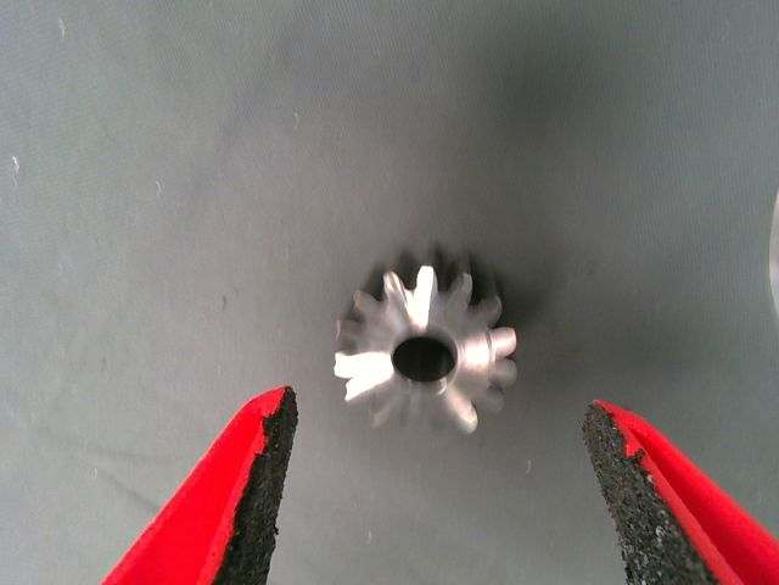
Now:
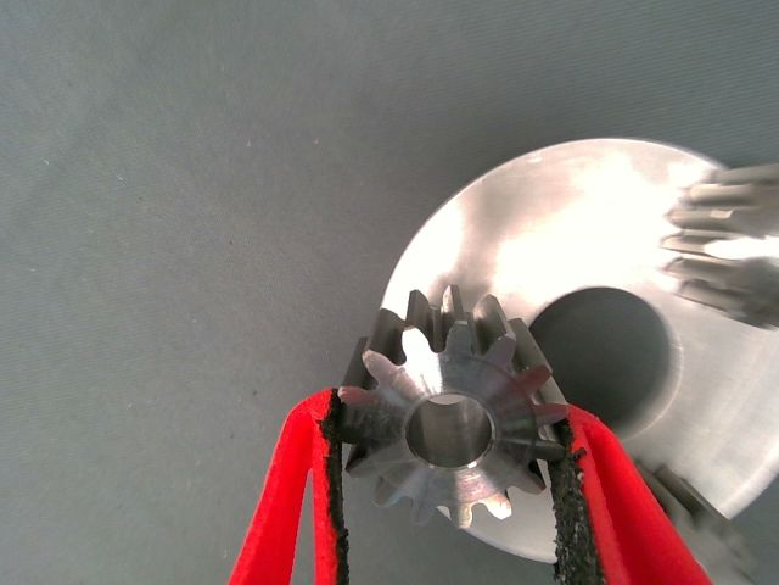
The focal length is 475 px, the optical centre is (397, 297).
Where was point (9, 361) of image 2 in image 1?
[270, 241]
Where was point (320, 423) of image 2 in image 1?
on the gripper
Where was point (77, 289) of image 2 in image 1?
[358, 139]
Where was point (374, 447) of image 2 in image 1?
on the gripper
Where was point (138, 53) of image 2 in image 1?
out of view
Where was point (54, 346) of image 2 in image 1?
[326, 218]
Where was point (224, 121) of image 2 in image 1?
out of view
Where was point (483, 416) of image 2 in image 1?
on the gripper
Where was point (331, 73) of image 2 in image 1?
out of view
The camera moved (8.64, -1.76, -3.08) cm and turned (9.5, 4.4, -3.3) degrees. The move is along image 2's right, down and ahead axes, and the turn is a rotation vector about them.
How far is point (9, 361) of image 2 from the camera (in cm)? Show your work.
Same point in image 1: (270, 241)
Lens distortion: small
With the camera's turn undone = (270, 241) rotated by (-9.5, -4.4, 3.3) degrees = (232, 311)
Disparity in x = 232 - 9 = 223 px
Pixels from centre = 232 - 397 = -165 px
Depth = (focal length × move right - pixels from centre × move ahead) / disparity = (475 × 8.64 - (-165) × (-3.08)) / 223 = (4104 - 508.2) / 223 = 3595.8 / 223 = 16.1 cm
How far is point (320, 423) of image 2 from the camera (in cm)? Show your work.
Same point in image 1: it moves with the camera, so can't triangulate
Estimated depth ≈ 8.4 cm
